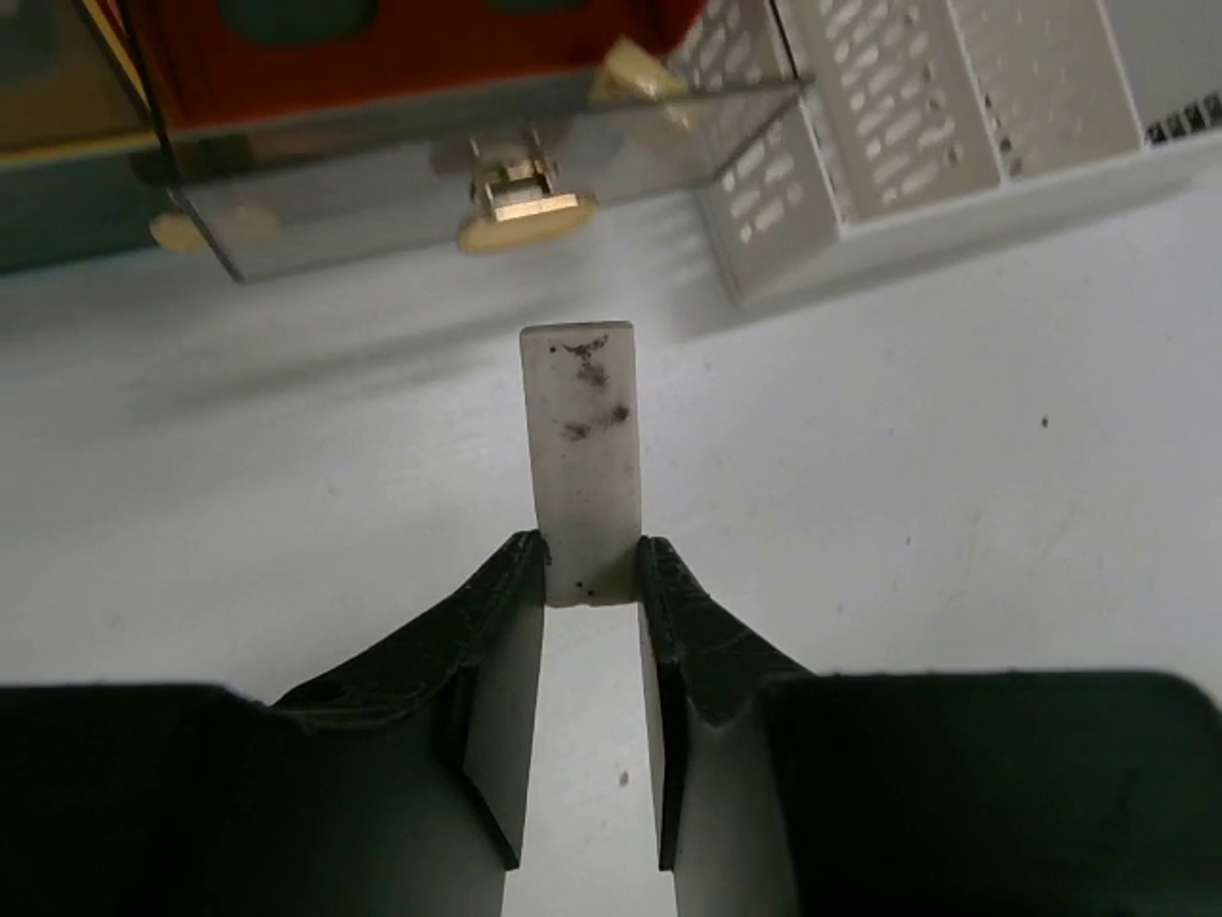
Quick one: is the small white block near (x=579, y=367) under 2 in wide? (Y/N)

Y

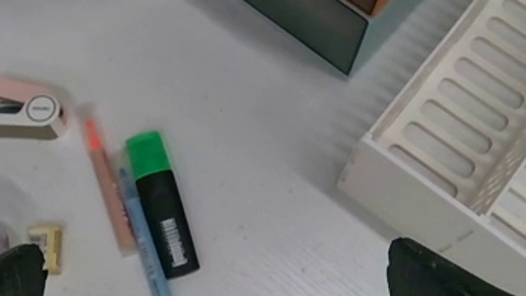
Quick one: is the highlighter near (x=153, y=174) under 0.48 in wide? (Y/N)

N

